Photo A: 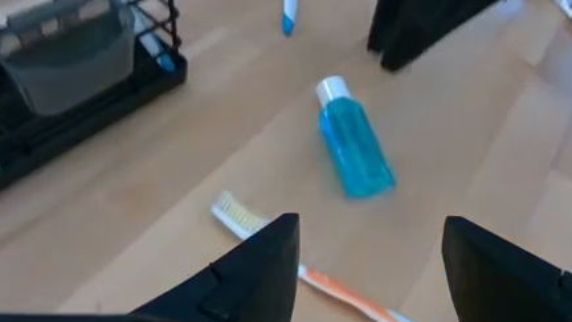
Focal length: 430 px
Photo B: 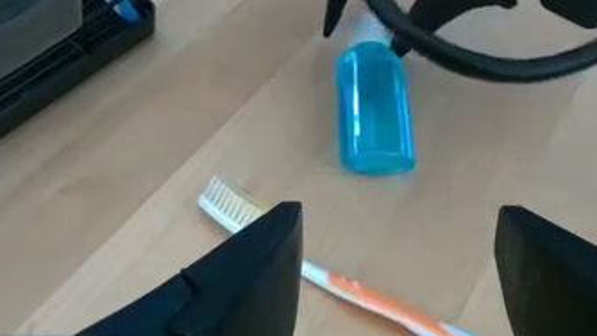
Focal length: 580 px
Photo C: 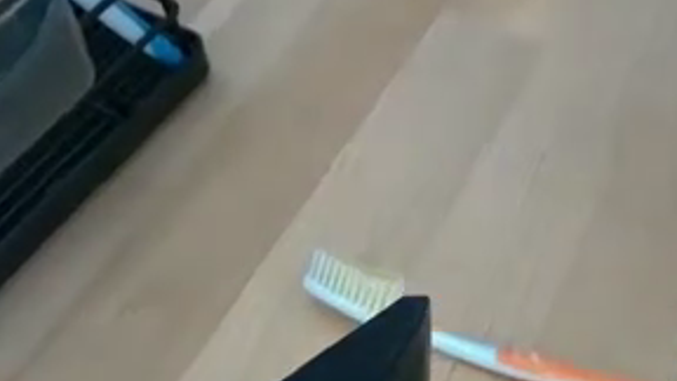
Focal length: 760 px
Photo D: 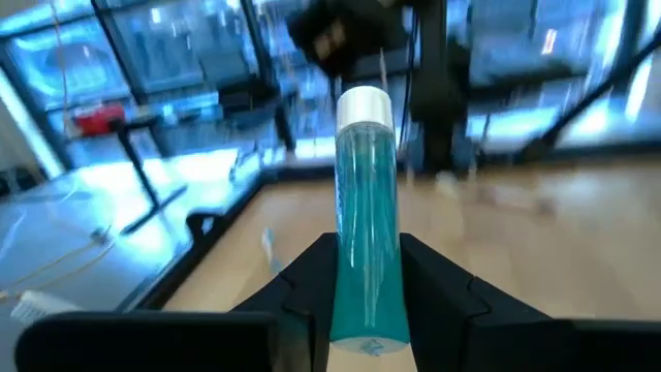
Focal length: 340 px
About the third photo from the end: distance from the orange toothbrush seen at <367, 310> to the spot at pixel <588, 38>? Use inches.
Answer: About 9.1 inches.
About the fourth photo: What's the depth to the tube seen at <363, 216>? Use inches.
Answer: About 3.8 inches.
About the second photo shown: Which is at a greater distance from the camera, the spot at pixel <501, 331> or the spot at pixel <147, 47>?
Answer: The spot at pixel <147, 47>.
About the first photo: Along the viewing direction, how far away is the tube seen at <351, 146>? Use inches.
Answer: About 11.1 inches.
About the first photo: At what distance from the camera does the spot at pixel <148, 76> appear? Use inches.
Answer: About 11.5 inches.
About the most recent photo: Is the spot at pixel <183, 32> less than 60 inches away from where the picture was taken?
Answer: No.
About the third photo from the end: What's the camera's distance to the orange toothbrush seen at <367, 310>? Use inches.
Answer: About 9.7 inches.
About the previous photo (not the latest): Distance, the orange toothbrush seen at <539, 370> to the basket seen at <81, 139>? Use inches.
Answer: About 7.2 inches.
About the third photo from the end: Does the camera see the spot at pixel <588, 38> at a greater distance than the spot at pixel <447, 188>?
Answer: Yes.
